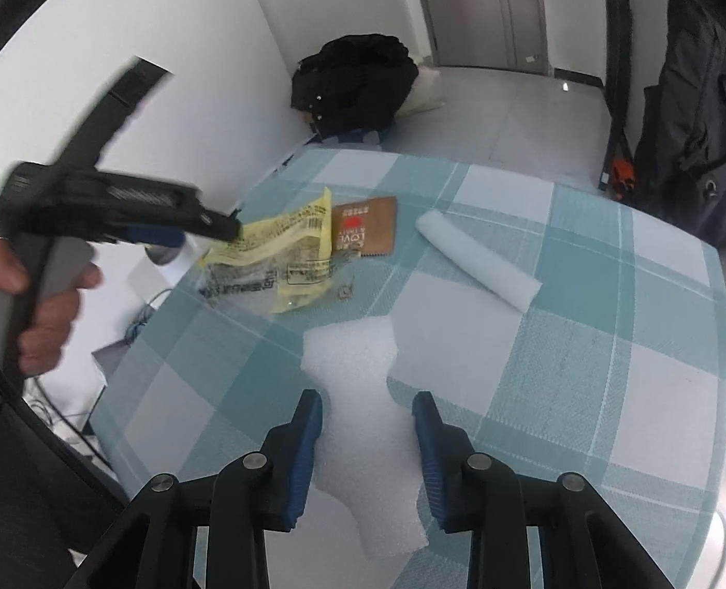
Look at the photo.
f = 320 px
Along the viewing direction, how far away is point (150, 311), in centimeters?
78.6
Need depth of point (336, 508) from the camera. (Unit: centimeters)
13.1
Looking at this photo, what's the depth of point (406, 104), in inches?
49.3
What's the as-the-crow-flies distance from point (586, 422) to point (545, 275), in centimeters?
9.3
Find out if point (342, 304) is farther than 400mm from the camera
No
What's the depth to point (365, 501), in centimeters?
8.7
